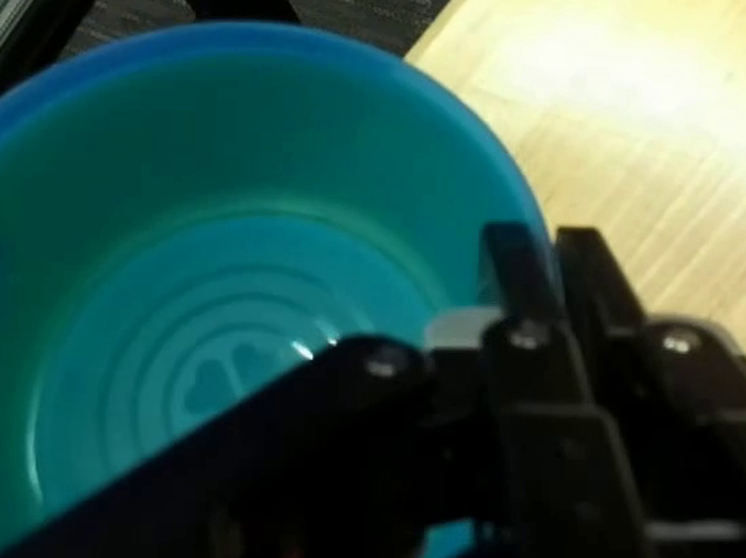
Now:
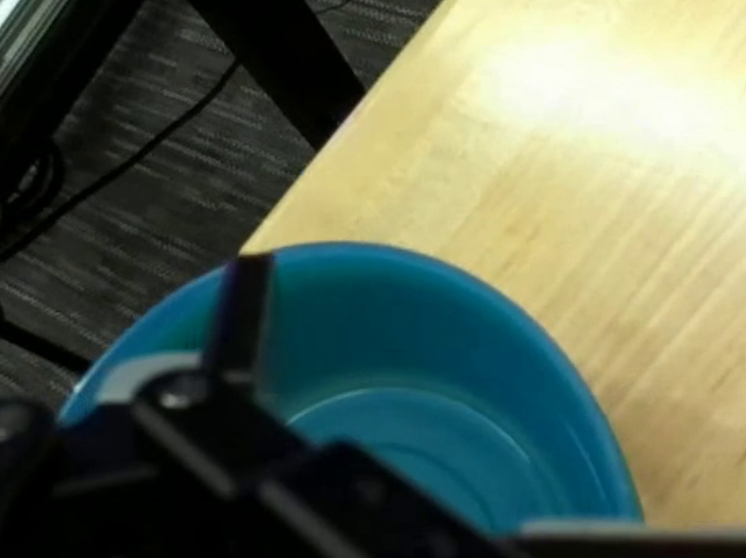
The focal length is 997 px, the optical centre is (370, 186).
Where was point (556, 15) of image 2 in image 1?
[564, 7]
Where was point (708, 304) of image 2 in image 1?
[696, 258]
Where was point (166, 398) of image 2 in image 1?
on the gripper
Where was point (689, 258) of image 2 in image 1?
[680, 220]
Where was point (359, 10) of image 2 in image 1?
out of view
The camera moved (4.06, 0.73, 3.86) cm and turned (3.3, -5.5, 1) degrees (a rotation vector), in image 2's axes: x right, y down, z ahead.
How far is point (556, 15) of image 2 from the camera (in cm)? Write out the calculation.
Same point in image 1: (564, 7)
Lens distortion: small
Without the rotation = (564, 7) rotated by (-3.3, 5.5, -1) degrees = (661, 58)
Shift in x = 661 − 556 = 105 px
Pixels from centre = 661 − 370 = 291 px
Depth = (focal length × move right − pixels from centre × move ahead) ÷ shift = (997 × 4.06 − 291 × 3.86) ÷ 105 = (4047.82 − 1123.26) ÷ 105 = 2924.56 ÷ 105 = 27.9 cm
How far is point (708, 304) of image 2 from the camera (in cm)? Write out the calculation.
Same point in image 1: (696, 258)
Lens distortion: small
Without the rotation = (696, 258) rotated by (-3.3, 5.5, -1) degrees = (810, 313)
Shift in x = 810 − 708 = 102 px
Pixels from centre = 810 − 370 = 440 px
Depth = (focal length × move right − pixels from centre × move ahead) ÷ shift = (997 × 4.06 − 440 × 3.86) ÷ 102 = (4047.82 − 1698.4) ÷ 102 = 2349.42 ÷ 102 = 23.0 cm
